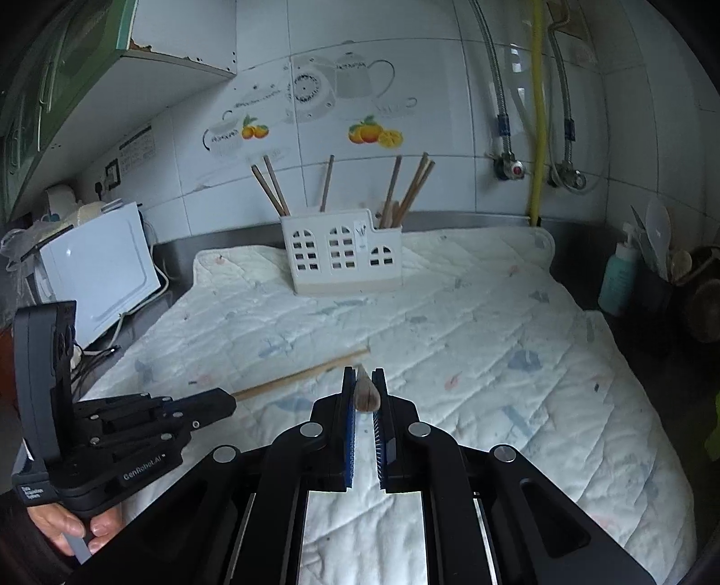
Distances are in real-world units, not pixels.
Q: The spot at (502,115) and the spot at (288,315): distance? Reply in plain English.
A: About 19.7 in, straight-line.
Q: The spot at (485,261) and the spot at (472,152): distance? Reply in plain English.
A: About 8.3 in, straight-line.
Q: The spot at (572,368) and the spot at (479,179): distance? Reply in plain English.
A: About 14.6 in, straight-line.
